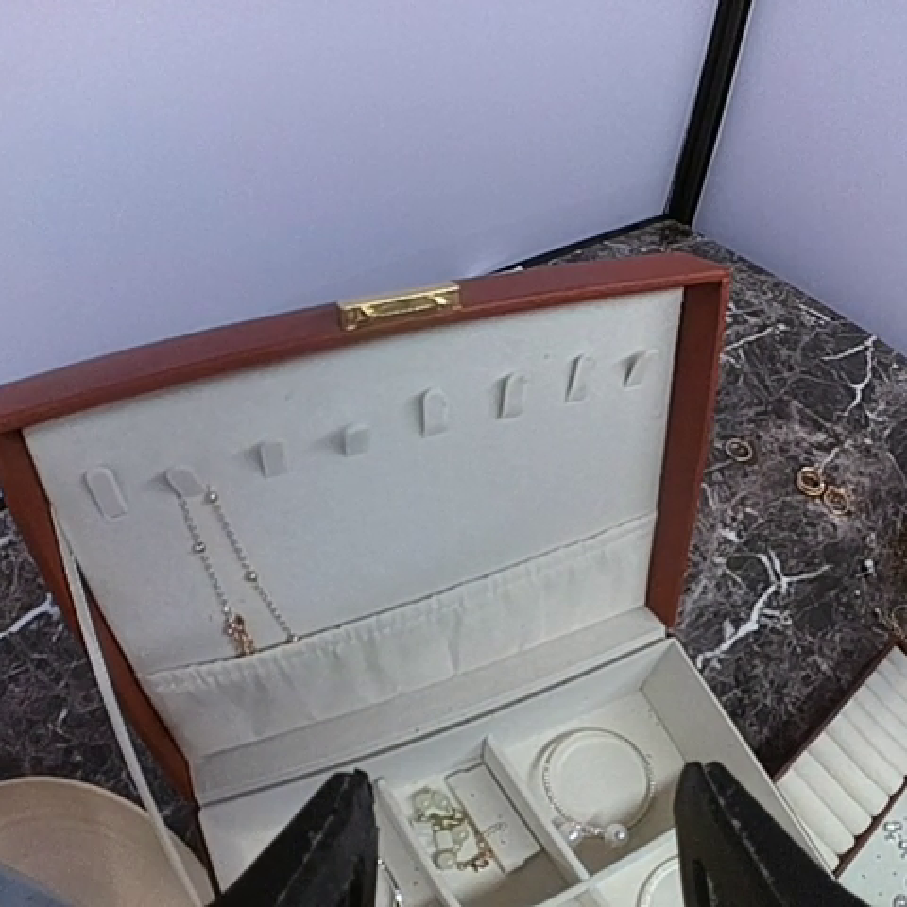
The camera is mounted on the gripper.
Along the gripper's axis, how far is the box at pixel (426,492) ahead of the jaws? Approx. 12.9 cm
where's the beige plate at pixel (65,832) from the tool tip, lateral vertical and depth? Left 21.7 cm; down 16.8 cm; forward 6.6 cm
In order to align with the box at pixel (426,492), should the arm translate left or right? Left
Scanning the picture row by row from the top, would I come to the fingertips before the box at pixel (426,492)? No
